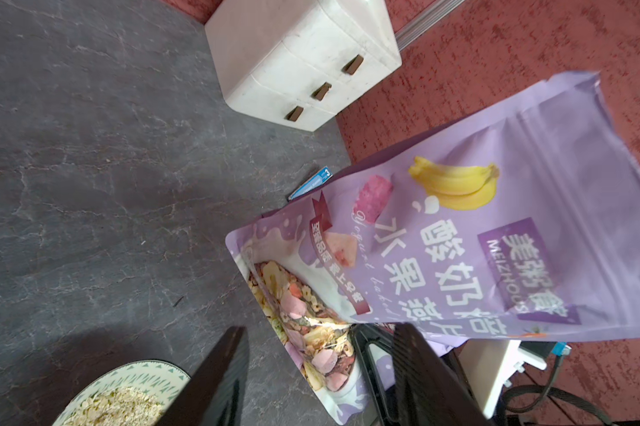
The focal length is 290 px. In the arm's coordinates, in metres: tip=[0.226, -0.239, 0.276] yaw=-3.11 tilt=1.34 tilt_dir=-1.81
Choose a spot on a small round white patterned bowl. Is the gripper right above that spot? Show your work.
Small round white patterned bowl: pixel (157, 378)
Going straight down, the gripper lands at: (82, 405)
Gap right in the image ≈ 0.046 m
Gap up in the image ≈ 0.022 m
Image right, in the arm's axes = (cos(yaw), sin(yaw)) = (cos(-3.11), sin(-3.11)) = (-1.000, -0.032)
Image up, in the arm's axes = (-sin(yaw), cos(yaw)) = (0.032, -1.000)
Move = gap right × image right + gap up × image up = 0.046 × (-1.000, -0.032) + 0.022 × (0.032, -1.000) = (-0.045, -0.023) m
Target = tip + move = (0.226, -0.239) + (-0.045, -0.023) = (0.181, -0.262) m
Distance to move = √((-0.045)² + (-0.023)²) = 0.051 m
Lined up (within 0.02 m)? 0.051 ≥ 0.02, so no
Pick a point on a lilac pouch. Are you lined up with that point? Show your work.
Lilac pouch: pixel (501, 228)
Going straight down, the gripper lands at: (82, 405)
Gap right in the image ≈ 0.066 m
Gap up in the image ≈ 0.048 m
Image right, in the arm's axes = (cos(yaw), sin(yaw)) = (cos(-3.11), sin(-3.11)) = (-1.000, -0.032)
Image up, in the arm's axes = (-sin(yaw), cos(yaw)) = (0.032, -1.000)
Move = gap right × image right + gap up × image up = 0.066 × (-1.000, -0.032) + 0.048 × (0.032, -1.000) = (-0.064, -0.050) m
Target = tip + move = (0.226, -0.239) + (-0.064, -0.050) = (0.162, -0.289) m
Distance to move = √((-0.064)² + (-0.050)²) = 0.081 m
Lined up (within 0.02 m)? 0.081 ≥ 0.02, so no
